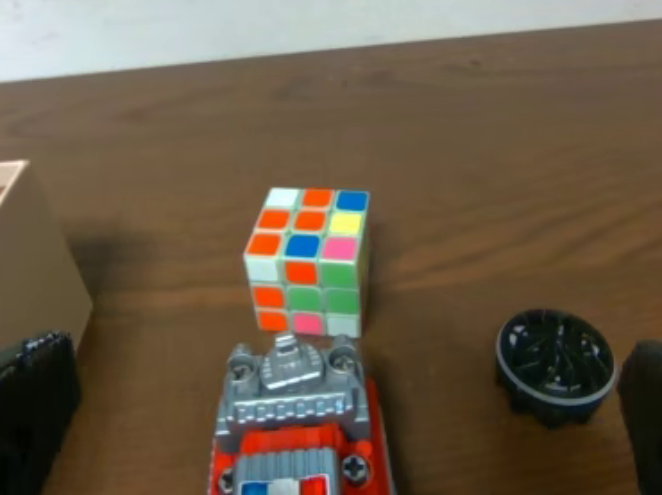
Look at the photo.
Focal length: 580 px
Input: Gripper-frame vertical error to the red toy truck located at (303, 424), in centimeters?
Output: 9.0 down
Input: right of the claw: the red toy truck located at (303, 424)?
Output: no
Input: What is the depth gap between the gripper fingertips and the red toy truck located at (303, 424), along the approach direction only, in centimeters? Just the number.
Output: 7.3
